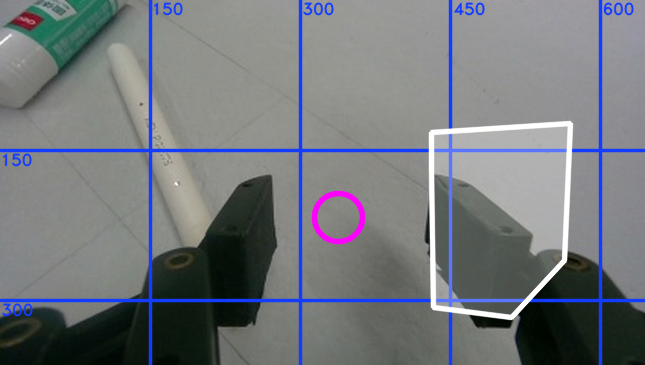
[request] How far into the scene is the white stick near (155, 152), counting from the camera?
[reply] 5.2 inches.
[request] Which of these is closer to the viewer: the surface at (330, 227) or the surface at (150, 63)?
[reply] The surface at (330, 227).
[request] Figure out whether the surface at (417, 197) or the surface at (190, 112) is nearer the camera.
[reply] The surface at (417, 197).
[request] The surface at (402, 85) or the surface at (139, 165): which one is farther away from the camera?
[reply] The surface at (402, 85).
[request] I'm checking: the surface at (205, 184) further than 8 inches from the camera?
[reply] No.
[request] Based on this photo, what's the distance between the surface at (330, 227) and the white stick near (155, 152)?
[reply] 3.0 inches.
